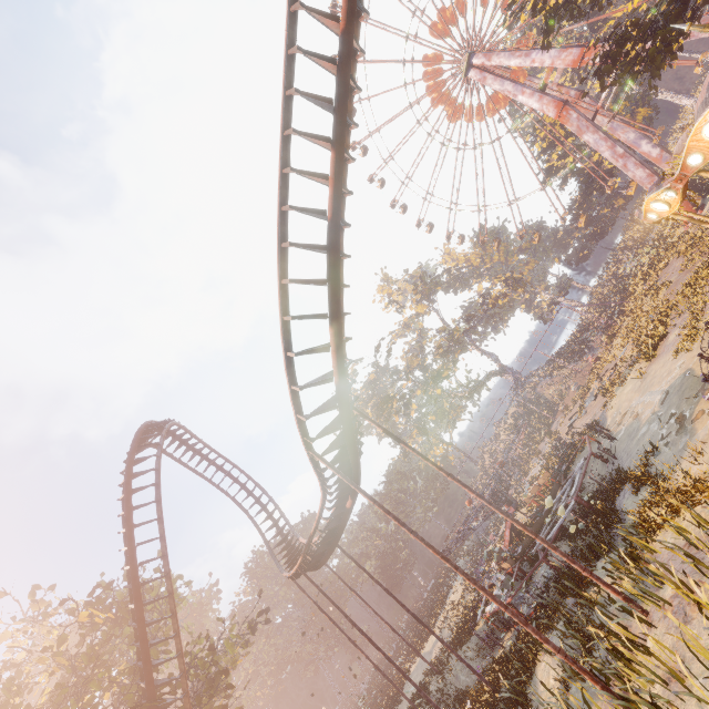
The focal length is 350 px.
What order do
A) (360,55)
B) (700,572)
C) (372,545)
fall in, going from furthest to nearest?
(372,545)
(360,55)
(700,572)

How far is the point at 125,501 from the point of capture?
18.2 m

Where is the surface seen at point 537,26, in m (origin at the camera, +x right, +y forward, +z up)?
(30.30, 58.59, 54.29)

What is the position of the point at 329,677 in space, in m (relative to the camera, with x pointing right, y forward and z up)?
(-5.35, 76.06, -69.29)

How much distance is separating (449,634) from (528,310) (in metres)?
67.5

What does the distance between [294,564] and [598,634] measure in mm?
18326

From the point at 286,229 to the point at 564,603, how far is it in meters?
16.6

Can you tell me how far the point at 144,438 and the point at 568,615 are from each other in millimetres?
22309

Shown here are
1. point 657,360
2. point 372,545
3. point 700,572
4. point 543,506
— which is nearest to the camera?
point 700,572

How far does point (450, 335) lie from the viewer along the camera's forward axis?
5069cm

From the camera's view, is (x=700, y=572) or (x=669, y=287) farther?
(x=669, y=287)

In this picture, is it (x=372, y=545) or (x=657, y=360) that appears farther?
(x=372, y=545)

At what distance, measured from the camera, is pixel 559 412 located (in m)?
43.5

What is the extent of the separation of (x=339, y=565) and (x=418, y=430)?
109 ft

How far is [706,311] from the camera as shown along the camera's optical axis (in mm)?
17188

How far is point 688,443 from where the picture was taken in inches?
439

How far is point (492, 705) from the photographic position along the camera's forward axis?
47.4 ft

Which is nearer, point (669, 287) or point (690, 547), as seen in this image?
point (690, 547)

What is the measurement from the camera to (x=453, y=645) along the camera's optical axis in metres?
21.3

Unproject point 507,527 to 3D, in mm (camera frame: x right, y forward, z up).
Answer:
(9948, 22984, -11241)

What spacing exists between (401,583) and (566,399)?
1519 inches

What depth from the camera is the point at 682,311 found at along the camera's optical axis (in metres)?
20.2

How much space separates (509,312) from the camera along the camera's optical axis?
2921 inches
